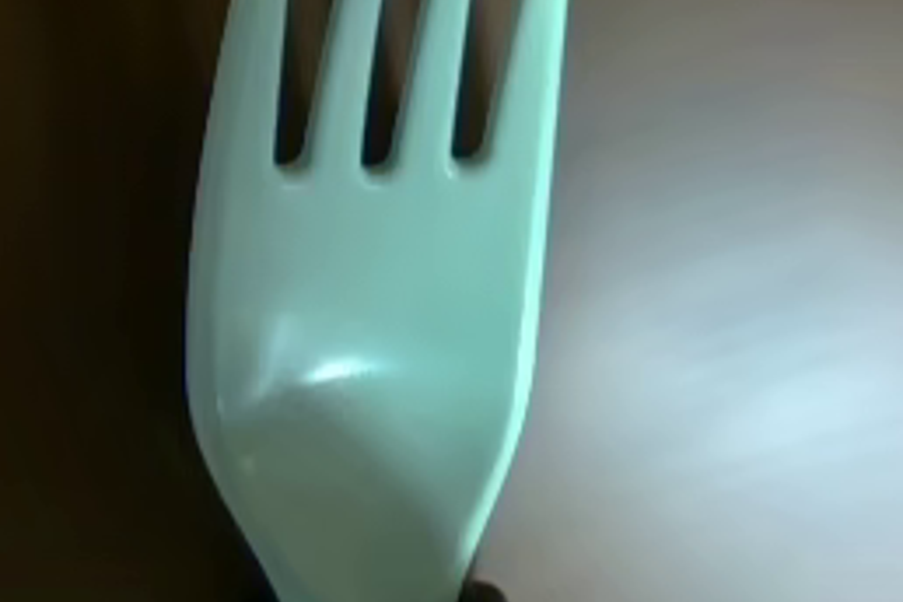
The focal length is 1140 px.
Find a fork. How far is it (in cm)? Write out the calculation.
Position in the image: (365, 264)
Edge pixels: (187, 331), (531, 365)
Apparent size = sqrt((531 - 187)^2 + (365 - 331)^2) = 346 px
Physical size ≈ 2.5 cm
Depth = focal length * physical size / apparent size = 1140 * 2.5 / 346 = 8.2 cm
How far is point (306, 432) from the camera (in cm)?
8.2
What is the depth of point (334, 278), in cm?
7.8
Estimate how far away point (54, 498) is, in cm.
9.4
